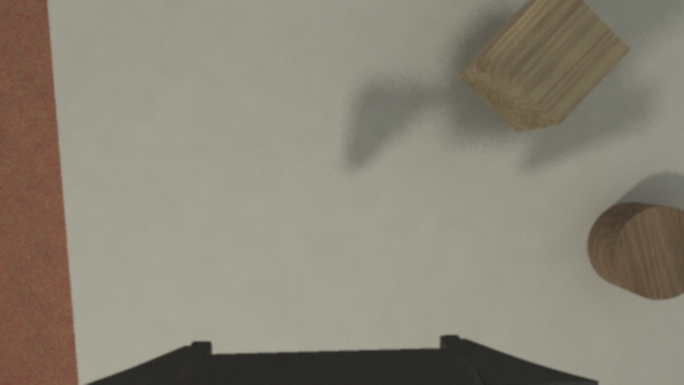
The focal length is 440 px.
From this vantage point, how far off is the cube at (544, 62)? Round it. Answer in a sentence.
The cube at (544, 62) sits 22 centimeters from the camera.
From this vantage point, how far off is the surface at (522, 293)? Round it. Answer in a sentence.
The surface at (522, 293) sits 28 centimeters from the camera.
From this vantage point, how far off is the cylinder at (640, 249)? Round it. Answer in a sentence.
The cylinder at (640, 249) sits 25 centimeters from the camera.
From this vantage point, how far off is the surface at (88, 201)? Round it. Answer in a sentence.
The surface at (88, 201) sits 27 centimeters from the camera.
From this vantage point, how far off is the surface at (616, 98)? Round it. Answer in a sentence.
The surface at (616, 98) sits 28 centimeters from the camera.
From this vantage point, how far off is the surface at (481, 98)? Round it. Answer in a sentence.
The surface at (481, 98) sits 27 centimeters from the camera.
